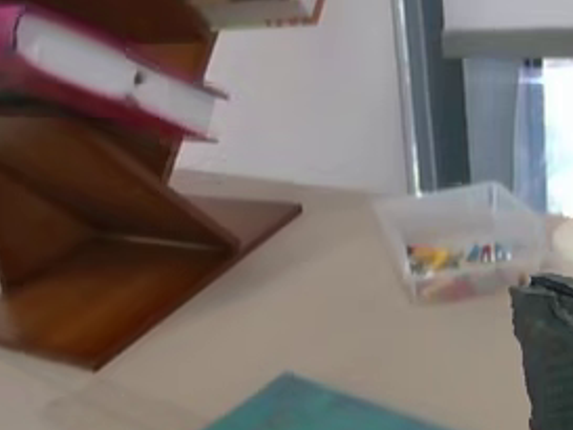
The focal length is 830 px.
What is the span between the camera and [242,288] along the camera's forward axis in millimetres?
612

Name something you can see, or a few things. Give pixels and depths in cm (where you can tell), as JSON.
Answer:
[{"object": "book", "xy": [66, 59], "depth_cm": 45.6}, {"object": "wooden bookshelf", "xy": [97, 198]}]

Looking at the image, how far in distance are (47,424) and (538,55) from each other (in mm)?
618

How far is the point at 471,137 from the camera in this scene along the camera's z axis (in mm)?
916

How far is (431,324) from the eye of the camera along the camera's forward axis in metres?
0.54

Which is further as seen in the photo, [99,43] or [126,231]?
[126,231]

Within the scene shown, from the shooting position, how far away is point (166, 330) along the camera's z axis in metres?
0.56

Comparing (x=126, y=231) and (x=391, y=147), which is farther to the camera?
(x=391, y=147)

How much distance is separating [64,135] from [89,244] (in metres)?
0.19

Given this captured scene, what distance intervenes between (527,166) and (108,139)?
0.58m

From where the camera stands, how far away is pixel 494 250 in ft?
1.92

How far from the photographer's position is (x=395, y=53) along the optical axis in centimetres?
90.2

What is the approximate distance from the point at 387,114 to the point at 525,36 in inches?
6.16

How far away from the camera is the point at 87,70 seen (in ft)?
1.54

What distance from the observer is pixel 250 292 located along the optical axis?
60.7cm

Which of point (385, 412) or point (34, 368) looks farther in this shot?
point (34, 368)

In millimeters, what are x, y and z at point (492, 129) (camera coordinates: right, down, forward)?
(216, -92, 928)

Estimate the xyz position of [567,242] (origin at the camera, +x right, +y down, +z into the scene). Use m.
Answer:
(0.133, 0.013, 0.421)
